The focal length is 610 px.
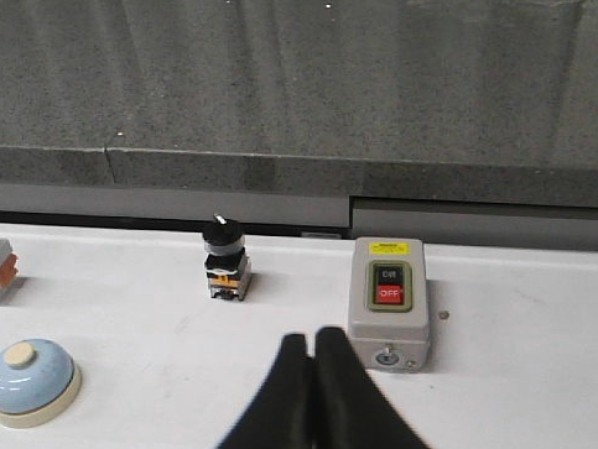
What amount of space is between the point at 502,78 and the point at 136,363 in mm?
455

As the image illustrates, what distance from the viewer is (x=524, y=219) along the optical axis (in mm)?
550

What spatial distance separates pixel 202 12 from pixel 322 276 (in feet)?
1.559

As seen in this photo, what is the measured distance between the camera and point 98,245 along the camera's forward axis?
596 mm

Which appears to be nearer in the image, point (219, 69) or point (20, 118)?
point (20, 118)

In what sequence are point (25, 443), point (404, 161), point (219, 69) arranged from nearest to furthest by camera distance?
1. point (25, 443)
2. point (404, 161)
3. point (219, 69)

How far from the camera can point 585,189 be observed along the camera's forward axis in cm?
50.4

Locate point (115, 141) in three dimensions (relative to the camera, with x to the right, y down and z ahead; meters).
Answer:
(-0.168, -0.076, 0.562)

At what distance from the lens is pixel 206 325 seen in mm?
506

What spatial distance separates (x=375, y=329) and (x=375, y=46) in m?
0.408

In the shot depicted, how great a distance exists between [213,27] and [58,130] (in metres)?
0.293

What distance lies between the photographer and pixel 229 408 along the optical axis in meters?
0.442

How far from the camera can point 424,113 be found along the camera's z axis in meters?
0.584

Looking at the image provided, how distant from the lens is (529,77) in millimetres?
634

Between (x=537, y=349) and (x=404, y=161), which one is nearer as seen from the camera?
(x=537, y=349)

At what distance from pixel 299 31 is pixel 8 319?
476 millimetres

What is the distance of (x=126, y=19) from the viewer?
2.720 ft

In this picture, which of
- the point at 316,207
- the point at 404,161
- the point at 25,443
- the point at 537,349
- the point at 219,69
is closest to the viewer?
the point at 25,443

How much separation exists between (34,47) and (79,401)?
490 millimetres

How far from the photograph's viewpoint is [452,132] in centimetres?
55.1

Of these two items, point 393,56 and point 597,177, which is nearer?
point 597,177

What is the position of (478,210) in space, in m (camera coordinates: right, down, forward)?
(0.163, -0.012, 0.552)

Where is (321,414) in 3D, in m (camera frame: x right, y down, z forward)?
(0.003, 0.027, 0.087)
